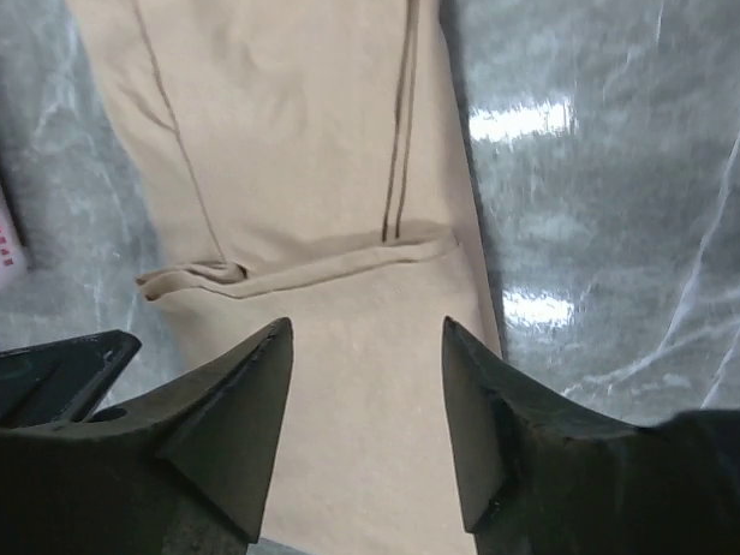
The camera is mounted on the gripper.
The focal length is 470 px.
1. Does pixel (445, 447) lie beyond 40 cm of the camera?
No.
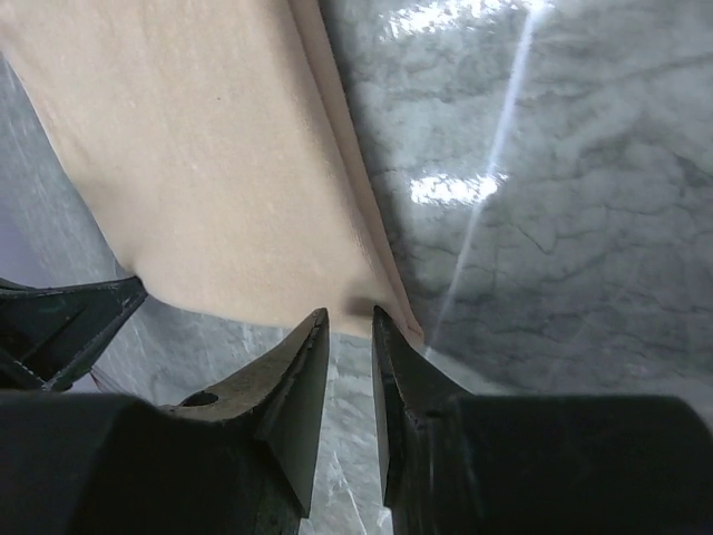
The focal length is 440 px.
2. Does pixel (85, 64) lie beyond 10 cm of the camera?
Yes.
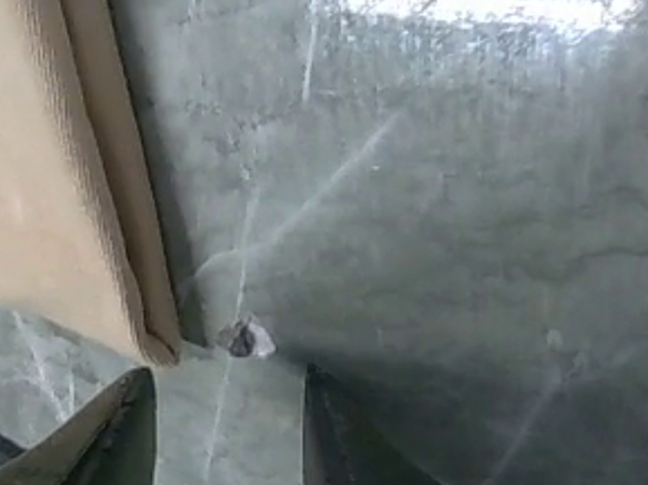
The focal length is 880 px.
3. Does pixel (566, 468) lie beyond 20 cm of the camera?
No.
